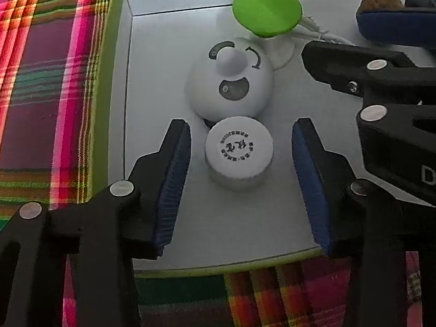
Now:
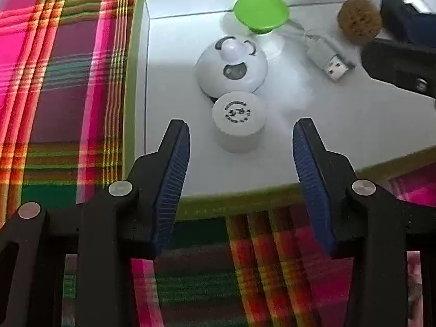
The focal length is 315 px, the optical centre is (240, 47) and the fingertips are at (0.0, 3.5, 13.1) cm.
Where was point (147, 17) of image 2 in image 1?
[128, 14]
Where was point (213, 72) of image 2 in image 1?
[206, 89]
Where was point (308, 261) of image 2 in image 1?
[319, 317]
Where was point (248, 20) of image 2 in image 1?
[249, 21]
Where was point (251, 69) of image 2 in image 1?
[255, 86]
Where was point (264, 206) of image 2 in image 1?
[270, 262]
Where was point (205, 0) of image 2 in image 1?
out of view
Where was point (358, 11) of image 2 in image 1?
[381, 8]
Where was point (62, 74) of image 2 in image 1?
[32, 85]
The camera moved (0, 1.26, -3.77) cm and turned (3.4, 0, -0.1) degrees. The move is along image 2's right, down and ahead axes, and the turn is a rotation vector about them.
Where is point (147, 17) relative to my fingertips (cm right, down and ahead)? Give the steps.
Same point in image 1: (128, 14)
Lens distortion: too large to triangulate
Depth by eye ≈ 21.4 cm
Right of the camera ≈ -6.5 cm
Down from the camera ≈ -2.2 cm
Offset = (right, down, depth) - fingertips = (-6.5, -2.2, 21.4) - (0.0, 3.5, 13.1) = (-6.5, -5.7, 8.3) cm
Between the fingers? no
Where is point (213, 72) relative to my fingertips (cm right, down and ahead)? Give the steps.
Same point in image 1: (206, 89)
Lens distortion: small
Corrected for the turn = (206, 89) rotated by (-3.4, 0, 0.1) degrees = (206, 108)
Shift in y = 108 - 72 = 36 px
Pixels from centre = 108 - 47 = 61 px
Depth = (focal length × move down - pixels from centre × move ahead) / shift = (315 × 1.26 - 61 × (-3.77)) / 36 = (396.9 - (-229.97)) / 36 = 626.87 / 36 = 17.4 cm
Right of the camera = (x - centre x) × depth / focal length = (213 - 240) × 17.4 / 315 = -1.5 cm
Down from the camera = (y - centre y) × depth / focal length = (72 - 47) × 17.4 / 315 = 1.4 cm
Offset = (right, down, depth) - fingertips = (-1.5, 1.4, 17.4) - (0.0, 3.5, 13.1) = (-1.5, -2.1, 4.3) cm
Between the fingers? no
